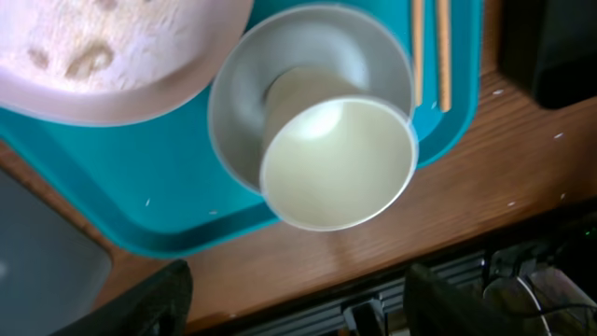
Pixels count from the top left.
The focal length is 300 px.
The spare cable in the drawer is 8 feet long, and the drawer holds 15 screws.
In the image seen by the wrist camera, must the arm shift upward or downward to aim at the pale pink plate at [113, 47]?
up
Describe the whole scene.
A teal tray sits on a brown wooden surface, holding a pale pink dish, a grey round dish with a cream cup in or over it, and two thin sticks. A black object is at the top right and a grey one is at the lower left. Dark gripper fingers show along the bottom edge.
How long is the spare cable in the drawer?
8 feet
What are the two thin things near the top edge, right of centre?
Two thin light-brown sticks, like chopsticks
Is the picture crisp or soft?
The picture is rather soft and a little blurry.
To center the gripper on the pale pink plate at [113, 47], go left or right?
left
